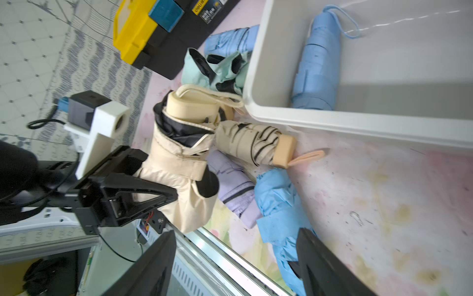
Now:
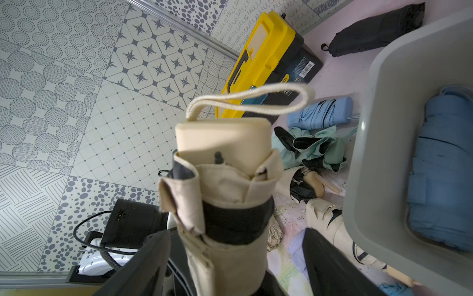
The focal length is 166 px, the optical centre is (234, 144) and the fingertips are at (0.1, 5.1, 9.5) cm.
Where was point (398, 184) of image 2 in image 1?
[287, 84]
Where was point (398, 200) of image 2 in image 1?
[286, 97]
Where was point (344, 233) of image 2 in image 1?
[245, 140]
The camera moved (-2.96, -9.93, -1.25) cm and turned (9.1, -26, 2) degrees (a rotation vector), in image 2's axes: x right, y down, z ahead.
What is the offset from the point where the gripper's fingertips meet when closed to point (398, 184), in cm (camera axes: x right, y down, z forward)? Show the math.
Same point in image 1: (287, 84)
Lens distortion: small, but non-square pixels can throw off triangulation
Estimated depth ≈ 21.1 cm
Right of the camera ≈ 21.0 cm
Down from the camera ≈ 4.7 cm
Offset = (right, down, depth) - fingertips = (21.0, 4.7, 21.1) - (0.1, 5.1, 9.5) = (20.9, -0.4, 11.6) cm
Between the fingers? no
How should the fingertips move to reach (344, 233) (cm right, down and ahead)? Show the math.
Same point in image 1: (245, 140)
Lens distortion: small, but non-square pixels can throw off triangulation
Estimated depth ≈ 26.8 cm
Right of the camera ≈ 17.8 cm
Down from the camera ≈ 13.4 cm
Offset = (right, down, depth) - fingertips = (17.8, 13.4, 26.8) - (0.1, 5.1, 9.5) = (17.7, 8.3, 17.3) cm
Between the fingers? no
